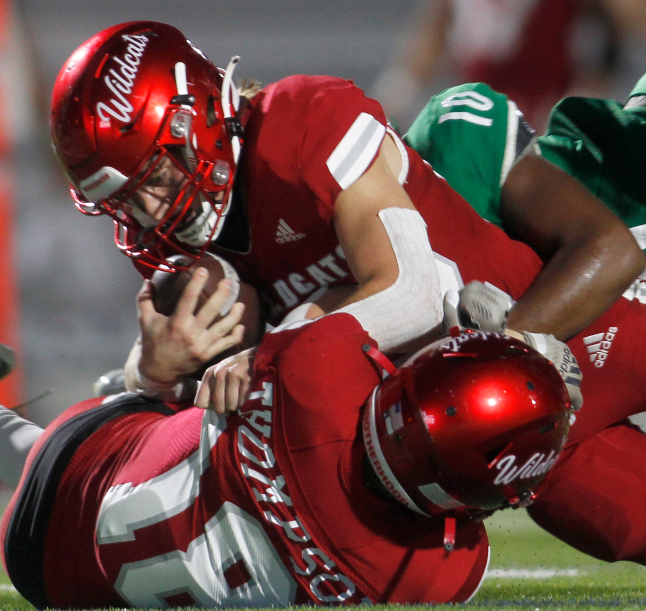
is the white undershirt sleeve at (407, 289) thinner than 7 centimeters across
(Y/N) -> N
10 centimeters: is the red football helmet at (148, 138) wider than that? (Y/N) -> Y
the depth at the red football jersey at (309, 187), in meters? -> Its depth is about 1.710 meters.
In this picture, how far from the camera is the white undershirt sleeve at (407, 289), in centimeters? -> About 160.4 centimeters.
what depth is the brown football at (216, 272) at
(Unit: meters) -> Somewhere near 1.808 meters.
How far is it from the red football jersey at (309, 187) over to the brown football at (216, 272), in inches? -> About 7.6 inches apart.
